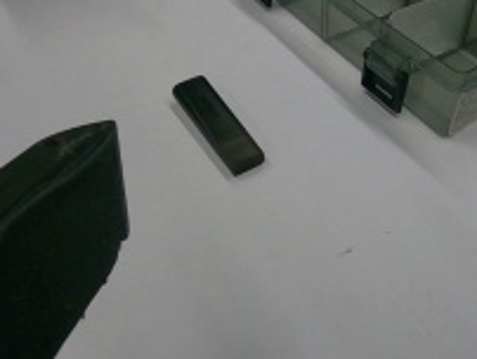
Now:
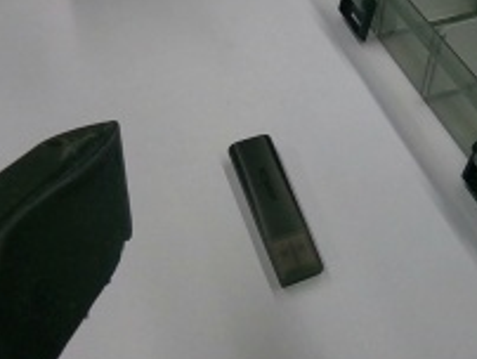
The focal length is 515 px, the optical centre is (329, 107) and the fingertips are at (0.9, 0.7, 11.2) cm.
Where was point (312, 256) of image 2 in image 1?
[254, 149]
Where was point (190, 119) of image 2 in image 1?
[133, 78]
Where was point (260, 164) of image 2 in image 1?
[201, 95]
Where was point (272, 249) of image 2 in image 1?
[221, 150]
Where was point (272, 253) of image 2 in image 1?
[222, 153]
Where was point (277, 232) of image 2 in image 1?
[223, 139]
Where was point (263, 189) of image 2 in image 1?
[206, 112]
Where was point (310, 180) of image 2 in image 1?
[242, 102]
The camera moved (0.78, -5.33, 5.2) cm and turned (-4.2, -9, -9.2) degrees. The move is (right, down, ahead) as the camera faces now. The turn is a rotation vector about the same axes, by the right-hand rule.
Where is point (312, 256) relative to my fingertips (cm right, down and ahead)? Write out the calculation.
Same point in image 1: (254, 149)
Lens distortion: small
Without the rotation = (254, 149) rotated by (4.2, 9, 9.2) degrees = (333, 105)
Parallax in y = 105 - 256 = -151 px
Pixels from centre = 105 - 107 = -2 px
Depth = (focal length * move down - pixels from centre * move ahead) / parallax = (515 * (-5.33) - (-2) * 5.2) / (-151) = (-2744.95 - (-10.4)) / (-151) = -2734.55 / (-151) = 18.1 cm
Right of the camera = (x - centre x) * depth / focal length = (312 - 329) * 18.1 / 515 = -0.6 cm
Down from the camera = (y - centre y) * depth / focal length = (256 - 107) * 18.1 / 515 = 5.2 cm
From the fingertips = (right, down, depth) - fingertips = (-0.6, 5.2, 18.1) - (0.9, 0.7, 11.2) = (-1.5, 4.5, 6.9) cm
If I closed now, would that point be between the fingertips? no
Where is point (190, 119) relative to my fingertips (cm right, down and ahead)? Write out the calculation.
Same point in image 1: (133, 78)
Lens distortion: small
Without the rotation = (133, 78) rotated by (4.2, 9, 9.2) degrees = (229, 19)
Parallax in y = 19 - 119 = -100 px
Pixels from centre = 19 - 107 = -88 px
Depth = (focal length * move down - pixels from centre * move ahead) / parallax = (515 * (-5.33) - (-88) * 5.2) / (-100) = (-2744.95 - (-457.6)) / (-100) = -2287.35 / (-100) = 22.9 cm
Right of the camera = (x - centre x) * depth / focal length = (190 - 329) * 22.9 / 515 = -6.2 cm
Down from the camera = (y - centre y) * depth / focal length = (119 - 107) * 22.9 / 515 = 0.5 cm
From the fingertips = (right, down, depth) - fingertips = (-6.2, 0.5, 22.9) - (0.9, 0.7, 11.2) = (-7.1, -0.2, 11.7) cm
If I closed now, would that point be between the fingertips? no
